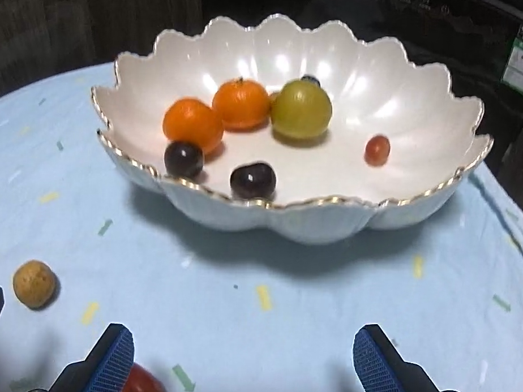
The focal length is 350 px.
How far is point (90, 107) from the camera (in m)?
0.322
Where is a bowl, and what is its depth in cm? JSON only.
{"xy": [333, 177], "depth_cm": 23.8}
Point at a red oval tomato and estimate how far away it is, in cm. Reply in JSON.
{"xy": [141, 391], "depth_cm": 13.7}
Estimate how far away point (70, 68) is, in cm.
49.6
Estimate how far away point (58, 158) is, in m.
0.265
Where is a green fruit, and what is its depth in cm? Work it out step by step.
Pixel: (301, 108)
Edge pixels: (272, 102), (331, 117)
Span in the image = √((331 - 272)² + (117 - 102)²) = 61 px
Physical span ≈ 4.4 cm
Depth = focal length · physical span / span in the image = 350 · 4.4 / 61 = 25.2 cm
